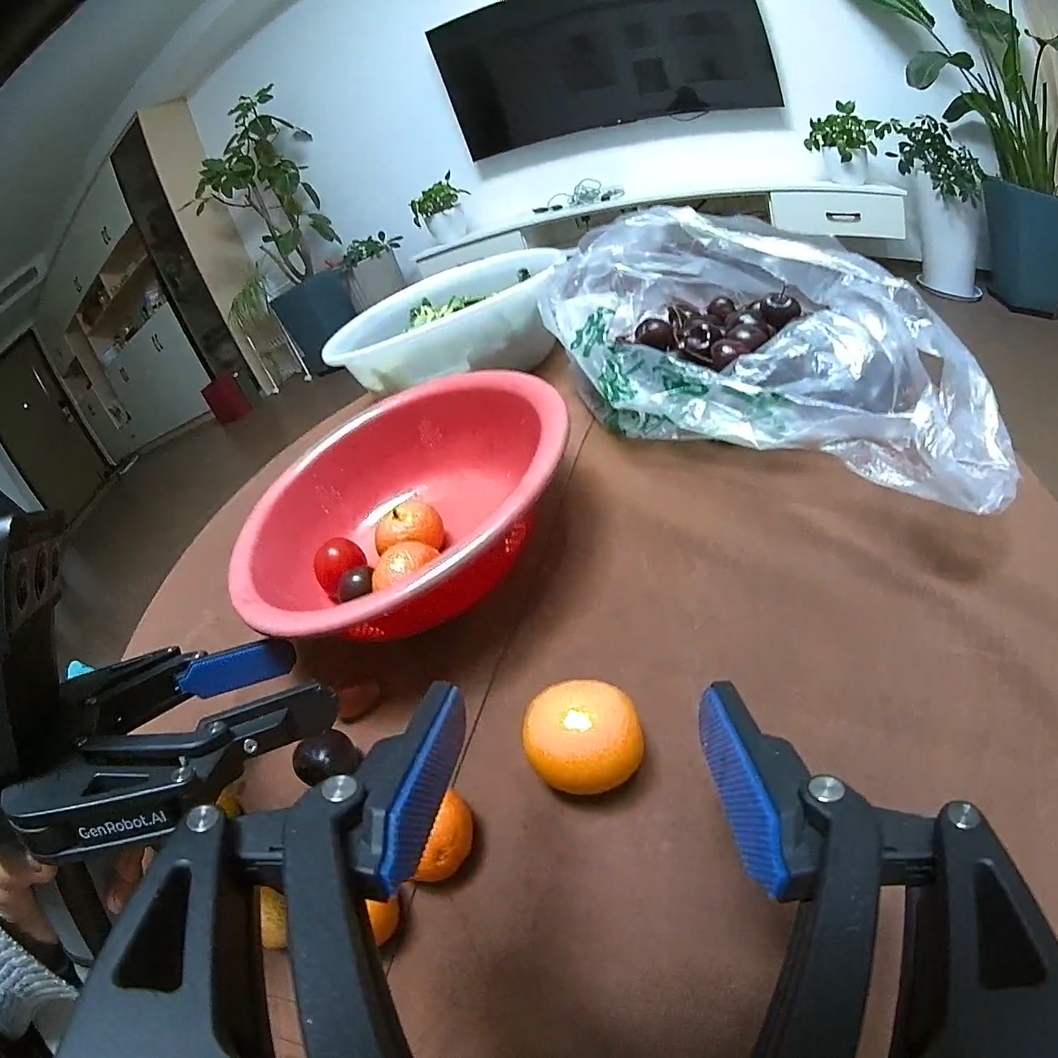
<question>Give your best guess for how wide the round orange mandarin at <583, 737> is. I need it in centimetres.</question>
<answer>3.7 cm</answer>
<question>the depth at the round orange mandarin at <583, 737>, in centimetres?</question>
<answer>14.2 cm</answer>
